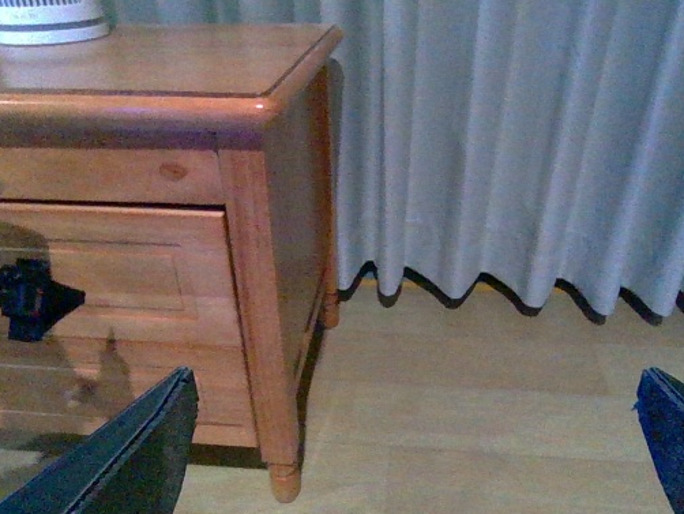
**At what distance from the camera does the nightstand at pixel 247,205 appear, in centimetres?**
46.7 centimetres.

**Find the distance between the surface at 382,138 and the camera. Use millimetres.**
912 millimetres.

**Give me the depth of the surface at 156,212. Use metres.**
0.485 metres.

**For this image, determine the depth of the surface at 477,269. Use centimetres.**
102.2 centimetres.

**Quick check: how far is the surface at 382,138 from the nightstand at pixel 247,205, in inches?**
19.4 inches.

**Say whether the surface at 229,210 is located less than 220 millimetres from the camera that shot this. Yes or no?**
No.

